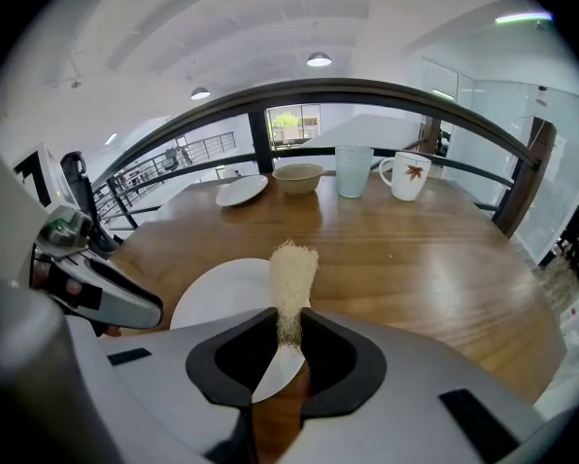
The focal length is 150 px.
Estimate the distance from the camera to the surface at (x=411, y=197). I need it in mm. 266 mm
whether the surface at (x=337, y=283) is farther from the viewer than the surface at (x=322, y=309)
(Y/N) Y
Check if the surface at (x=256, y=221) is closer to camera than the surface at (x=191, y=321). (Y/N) N
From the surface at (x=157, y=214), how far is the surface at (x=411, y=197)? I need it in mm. 697 mm
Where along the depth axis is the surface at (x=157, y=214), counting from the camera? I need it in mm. 381 mm
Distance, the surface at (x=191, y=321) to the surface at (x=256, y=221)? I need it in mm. 190 mm
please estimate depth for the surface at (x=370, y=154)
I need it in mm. 247 mm
